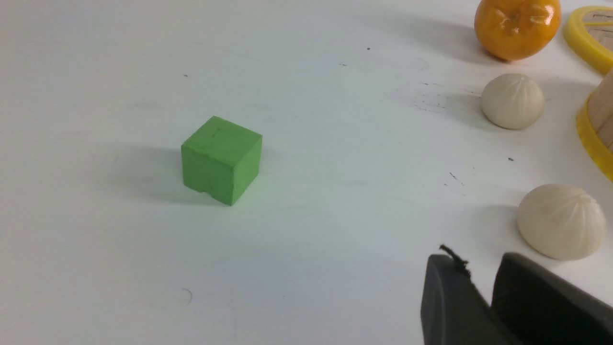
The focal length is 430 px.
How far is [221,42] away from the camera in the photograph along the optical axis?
0.402 m

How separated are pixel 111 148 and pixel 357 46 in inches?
10.42

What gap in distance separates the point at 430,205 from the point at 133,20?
314mm

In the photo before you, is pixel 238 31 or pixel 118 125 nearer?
pixel 118 125

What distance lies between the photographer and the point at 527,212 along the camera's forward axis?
0.277 m

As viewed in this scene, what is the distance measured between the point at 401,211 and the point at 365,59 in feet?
0.644

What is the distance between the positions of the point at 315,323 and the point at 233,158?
9.8cm

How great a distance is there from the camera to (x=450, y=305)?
0.091m

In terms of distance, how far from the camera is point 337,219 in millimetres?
270

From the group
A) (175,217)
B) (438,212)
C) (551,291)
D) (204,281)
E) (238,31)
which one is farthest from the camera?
(238,31)

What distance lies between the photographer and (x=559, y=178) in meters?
0.343

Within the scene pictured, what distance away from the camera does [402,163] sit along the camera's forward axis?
321 mm

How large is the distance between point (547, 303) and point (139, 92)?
12.17 inches

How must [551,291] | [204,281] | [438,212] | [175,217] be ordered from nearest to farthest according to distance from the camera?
[551,291] < [204,281] < [175,217] < [438,212]

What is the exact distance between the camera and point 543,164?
0.353 m

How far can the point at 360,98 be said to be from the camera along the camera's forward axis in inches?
14.73

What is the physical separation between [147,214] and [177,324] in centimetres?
7.1

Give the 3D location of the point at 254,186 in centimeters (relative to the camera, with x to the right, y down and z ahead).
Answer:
(-3.6, 0.6, 27.9)

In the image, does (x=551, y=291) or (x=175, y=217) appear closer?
(x=551, y=291)

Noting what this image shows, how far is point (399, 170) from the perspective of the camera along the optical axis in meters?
0.315

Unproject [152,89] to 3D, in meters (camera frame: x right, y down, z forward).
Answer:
(-0.121, -0.068, 0.333)

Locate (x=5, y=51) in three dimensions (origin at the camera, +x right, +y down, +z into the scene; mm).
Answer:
(-235, -98, 335)

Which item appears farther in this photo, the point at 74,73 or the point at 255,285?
the point at 74,73
